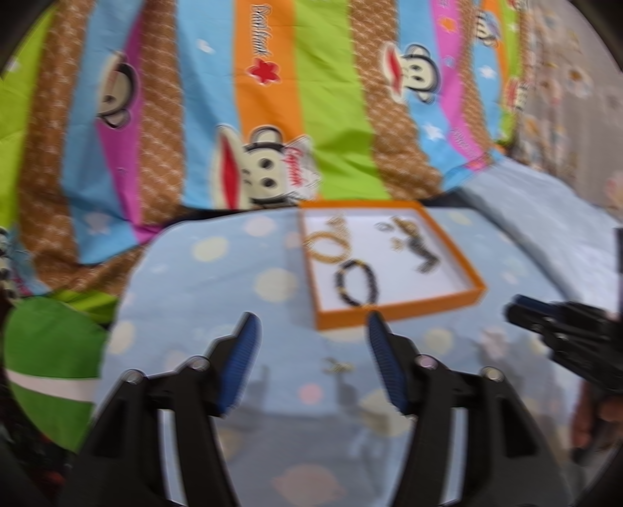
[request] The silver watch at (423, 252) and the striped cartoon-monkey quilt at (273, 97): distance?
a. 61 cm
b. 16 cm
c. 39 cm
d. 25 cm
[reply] c.
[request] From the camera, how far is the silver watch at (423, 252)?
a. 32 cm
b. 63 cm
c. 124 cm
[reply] a.
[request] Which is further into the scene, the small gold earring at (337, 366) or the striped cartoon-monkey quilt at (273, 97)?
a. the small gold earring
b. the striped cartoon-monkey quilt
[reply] b.
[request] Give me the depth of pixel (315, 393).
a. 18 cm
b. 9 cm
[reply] a.
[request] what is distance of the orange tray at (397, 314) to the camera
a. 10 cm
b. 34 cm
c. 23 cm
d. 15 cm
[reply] c.
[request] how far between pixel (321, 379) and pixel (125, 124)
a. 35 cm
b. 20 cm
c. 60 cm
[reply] c.
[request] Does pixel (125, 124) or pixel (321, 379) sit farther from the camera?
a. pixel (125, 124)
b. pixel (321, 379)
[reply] a.
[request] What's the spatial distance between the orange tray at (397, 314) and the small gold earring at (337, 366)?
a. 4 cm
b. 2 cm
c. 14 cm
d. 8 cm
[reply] d.
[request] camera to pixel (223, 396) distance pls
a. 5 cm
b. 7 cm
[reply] b.
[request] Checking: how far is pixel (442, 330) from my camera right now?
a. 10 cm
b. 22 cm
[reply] b.
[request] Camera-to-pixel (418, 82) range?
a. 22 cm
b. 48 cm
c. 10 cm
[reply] b.
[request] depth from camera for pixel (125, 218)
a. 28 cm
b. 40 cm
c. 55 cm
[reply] b.
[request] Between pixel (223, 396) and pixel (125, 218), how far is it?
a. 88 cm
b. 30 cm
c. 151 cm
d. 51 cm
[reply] d.
